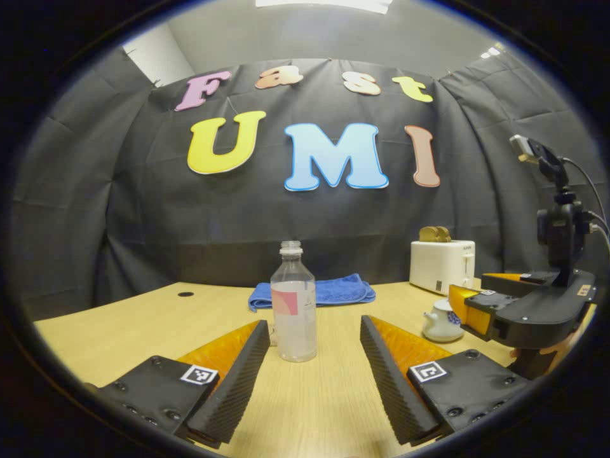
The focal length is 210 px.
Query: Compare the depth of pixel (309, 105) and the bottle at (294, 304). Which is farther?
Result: pixel (309, 105)
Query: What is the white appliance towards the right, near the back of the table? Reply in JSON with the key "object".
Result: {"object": "toaster"}
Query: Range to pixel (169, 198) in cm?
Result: roughly 69.9 cm
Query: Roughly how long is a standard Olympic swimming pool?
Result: An Olympic swimming pool is 50 metres long.
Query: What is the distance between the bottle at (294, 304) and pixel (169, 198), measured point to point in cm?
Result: roughly 75.3 cm
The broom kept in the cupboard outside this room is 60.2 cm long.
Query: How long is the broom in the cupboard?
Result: 60.2 cm
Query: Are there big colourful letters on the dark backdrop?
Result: Yes, there are.
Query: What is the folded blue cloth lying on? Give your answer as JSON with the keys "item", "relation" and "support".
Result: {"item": "blue cloth", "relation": "on", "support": "table"}
